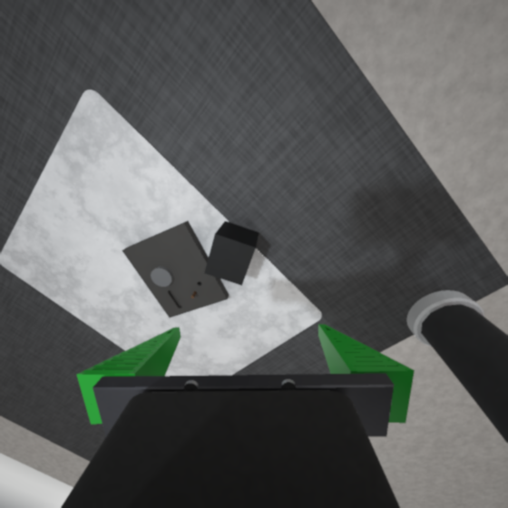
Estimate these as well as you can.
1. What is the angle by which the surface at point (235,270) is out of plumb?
90°
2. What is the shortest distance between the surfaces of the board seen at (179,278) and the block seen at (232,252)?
1.1 cm
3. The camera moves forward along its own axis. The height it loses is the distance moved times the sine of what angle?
65°
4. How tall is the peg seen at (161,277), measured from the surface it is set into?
0.6 cm
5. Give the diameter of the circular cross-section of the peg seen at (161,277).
3.1 cm
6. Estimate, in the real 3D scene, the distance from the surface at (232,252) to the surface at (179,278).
11.8 cm
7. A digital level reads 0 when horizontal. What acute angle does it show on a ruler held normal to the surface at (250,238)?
0°
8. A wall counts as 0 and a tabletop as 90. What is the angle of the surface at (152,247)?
90°
